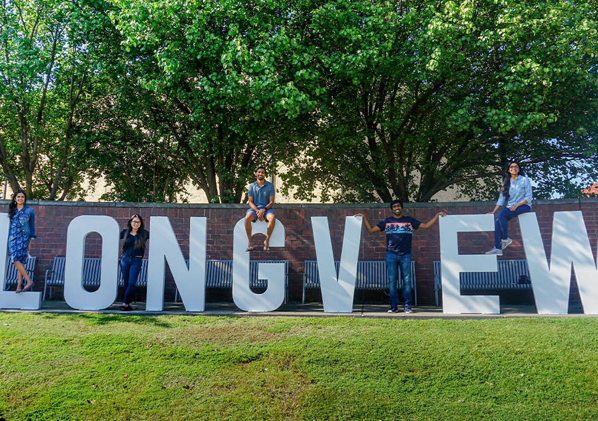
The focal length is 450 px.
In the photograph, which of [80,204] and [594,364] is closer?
[594,364]

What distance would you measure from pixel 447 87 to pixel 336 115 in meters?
2.86

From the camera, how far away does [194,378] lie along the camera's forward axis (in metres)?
4.55

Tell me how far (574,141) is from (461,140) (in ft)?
8.99

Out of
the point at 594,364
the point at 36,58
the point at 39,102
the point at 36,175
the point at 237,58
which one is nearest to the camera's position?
the point at 594,364

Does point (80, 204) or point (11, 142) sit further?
point (11, 142)

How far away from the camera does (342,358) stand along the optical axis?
4970mm

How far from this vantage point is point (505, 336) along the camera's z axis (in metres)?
5.58

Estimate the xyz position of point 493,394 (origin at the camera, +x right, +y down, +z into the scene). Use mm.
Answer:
(1821, 1725, 4226)

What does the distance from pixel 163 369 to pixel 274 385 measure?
47.8 inches

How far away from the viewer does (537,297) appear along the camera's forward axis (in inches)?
286

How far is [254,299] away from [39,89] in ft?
30.3

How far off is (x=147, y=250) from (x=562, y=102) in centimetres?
997

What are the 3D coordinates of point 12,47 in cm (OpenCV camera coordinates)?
(-711, -403, 1121)

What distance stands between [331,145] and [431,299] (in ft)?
16.6

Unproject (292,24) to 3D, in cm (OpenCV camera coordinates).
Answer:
(-14, -410, 995)

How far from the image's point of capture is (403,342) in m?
5.42

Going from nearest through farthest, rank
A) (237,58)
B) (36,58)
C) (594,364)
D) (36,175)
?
(594,364)
(237,58)
(36,58)
(36,175)

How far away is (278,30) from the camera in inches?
394

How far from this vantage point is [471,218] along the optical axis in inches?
300

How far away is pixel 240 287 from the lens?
25.7ft

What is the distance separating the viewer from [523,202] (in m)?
7.52

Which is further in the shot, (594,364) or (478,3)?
(478,3)
